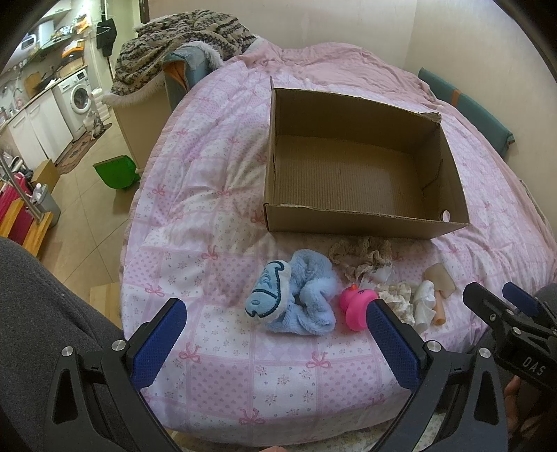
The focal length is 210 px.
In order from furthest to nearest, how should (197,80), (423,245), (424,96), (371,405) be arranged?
(424,96)
(197,80)
(423,245)
(371,405)

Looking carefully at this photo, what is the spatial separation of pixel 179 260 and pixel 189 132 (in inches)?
9.65

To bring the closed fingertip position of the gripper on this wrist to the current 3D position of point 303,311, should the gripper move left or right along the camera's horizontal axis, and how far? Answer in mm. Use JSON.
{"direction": "right", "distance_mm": 26}

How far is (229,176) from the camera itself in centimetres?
32.1

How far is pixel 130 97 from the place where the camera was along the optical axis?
49.6cm

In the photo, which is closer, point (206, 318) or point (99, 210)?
point (206, 318)

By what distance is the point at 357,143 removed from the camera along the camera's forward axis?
30.4 cm

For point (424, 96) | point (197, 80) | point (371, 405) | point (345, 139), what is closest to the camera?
point (371, 405)

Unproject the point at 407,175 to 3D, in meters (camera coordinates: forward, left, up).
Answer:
(0.300, -0.220, 0.102)

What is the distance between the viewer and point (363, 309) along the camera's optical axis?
0.19 meters

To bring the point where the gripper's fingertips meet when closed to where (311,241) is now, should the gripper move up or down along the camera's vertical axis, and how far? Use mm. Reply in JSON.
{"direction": "up", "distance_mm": 29}

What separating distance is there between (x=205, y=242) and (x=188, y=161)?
17.0 centimetres

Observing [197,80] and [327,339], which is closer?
[327,339]

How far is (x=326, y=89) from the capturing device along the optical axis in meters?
0.69

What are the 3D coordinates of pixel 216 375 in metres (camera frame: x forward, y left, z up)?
(0.165, 0.056, -0.130)

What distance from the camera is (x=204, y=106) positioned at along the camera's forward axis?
1.234ft

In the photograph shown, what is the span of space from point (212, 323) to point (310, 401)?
0.13m

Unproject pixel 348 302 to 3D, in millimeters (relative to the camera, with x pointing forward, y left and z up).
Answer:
(202, -74, -67)

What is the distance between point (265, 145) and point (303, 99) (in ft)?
0.48

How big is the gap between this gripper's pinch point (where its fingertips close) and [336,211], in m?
0.10

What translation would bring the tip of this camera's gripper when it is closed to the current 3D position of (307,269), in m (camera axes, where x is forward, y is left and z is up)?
(0.084, -0.032, 0.001)

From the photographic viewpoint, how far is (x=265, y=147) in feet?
1.20

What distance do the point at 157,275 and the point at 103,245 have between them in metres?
0.89

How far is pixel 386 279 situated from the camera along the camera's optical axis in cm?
22.4

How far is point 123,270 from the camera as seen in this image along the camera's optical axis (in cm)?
23.3

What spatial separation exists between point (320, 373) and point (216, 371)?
100mm

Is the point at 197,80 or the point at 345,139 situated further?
the point at 197,80
